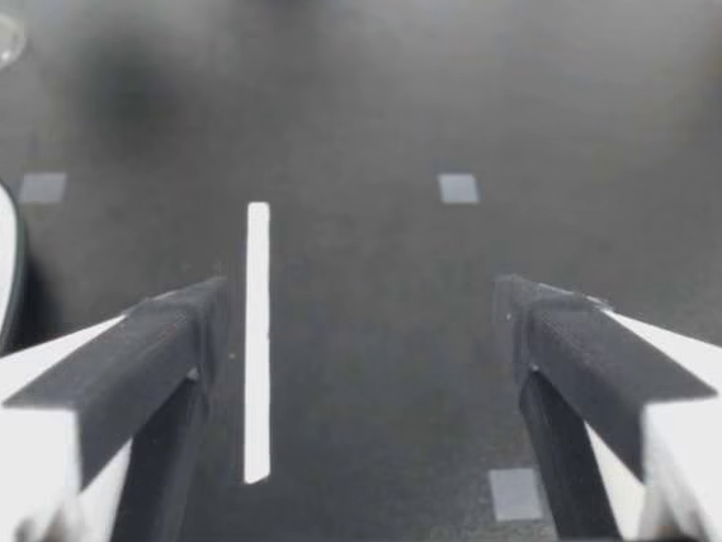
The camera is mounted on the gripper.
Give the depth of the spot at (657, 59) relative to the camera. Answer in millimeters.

Its depth is about 500 millimeters.

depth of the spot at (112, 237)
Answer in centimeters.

It's roughly 39.5 centimeters from the lens.

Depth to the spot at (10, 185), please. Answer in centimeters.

It's roughly 40.7 centimeters from the lens.

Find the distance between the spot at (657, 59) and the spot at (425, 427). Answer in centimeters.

Estimated: 29.4 centimeters.

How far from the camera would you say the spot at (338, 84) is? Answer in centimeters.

That's 46.4 centimeters.

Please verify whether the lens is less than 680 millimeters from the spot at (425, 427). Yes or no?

yes

